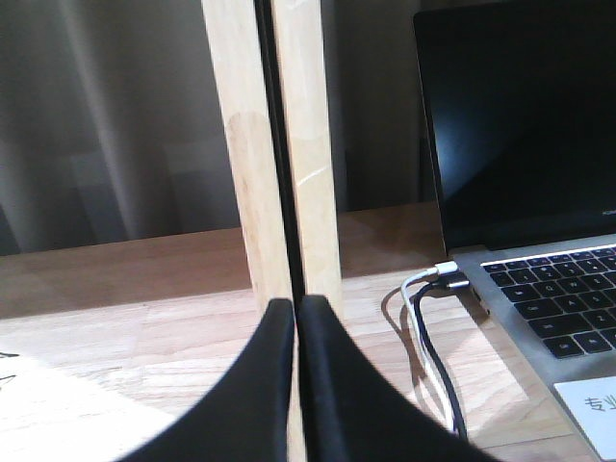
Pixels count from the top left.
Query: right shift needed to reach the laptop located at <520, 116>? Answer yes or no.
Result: Yes.
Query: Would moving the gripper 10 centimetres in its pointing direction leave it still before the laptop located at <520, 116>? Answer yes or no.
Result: Yes.
